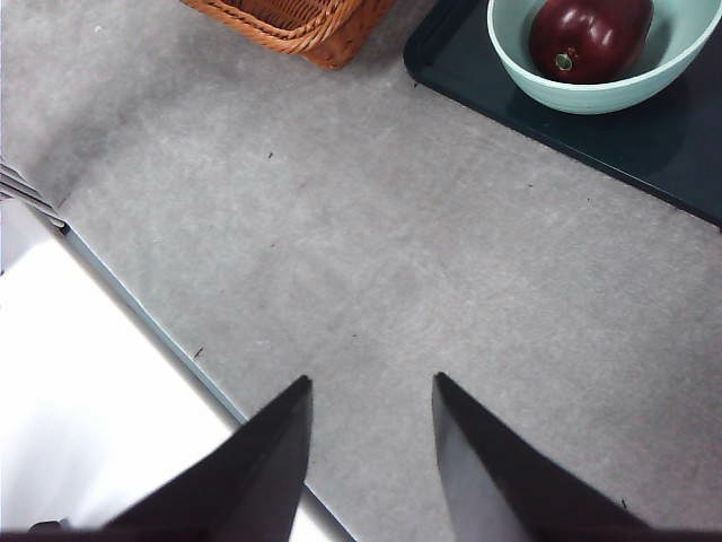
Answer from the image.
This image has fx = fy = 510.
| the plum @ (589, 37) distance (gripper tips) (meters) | 0.250 |
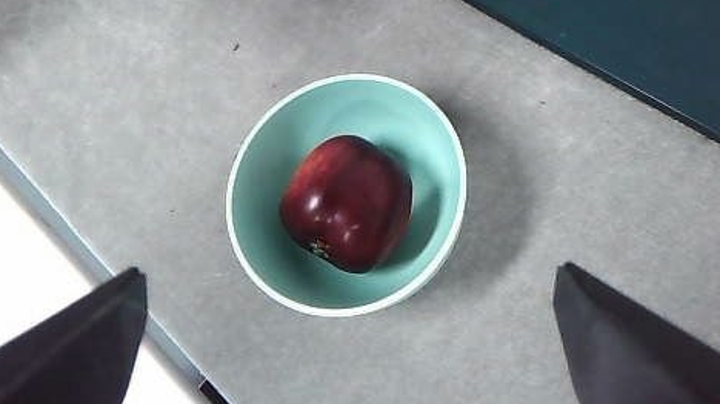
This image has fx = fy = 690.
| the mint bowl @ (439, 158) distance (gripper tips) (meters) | 0.240 |
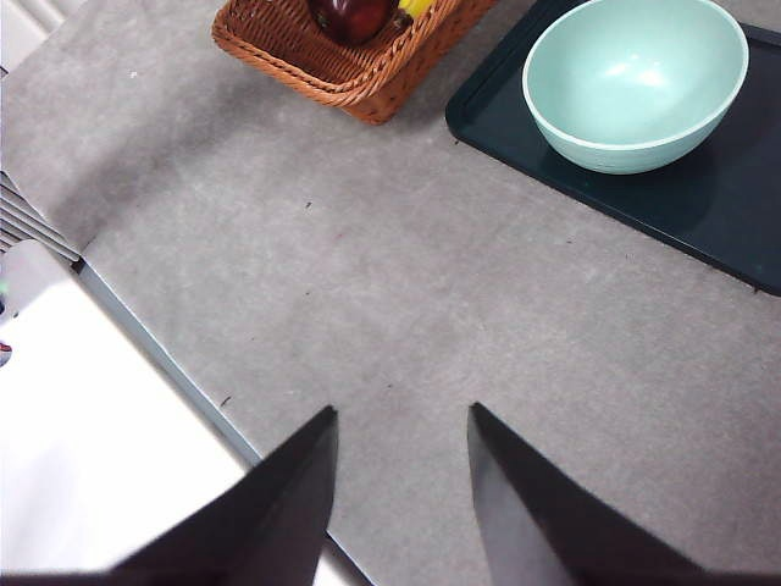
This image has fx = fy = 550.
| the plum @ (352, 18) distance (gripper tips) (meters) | 0.403 |
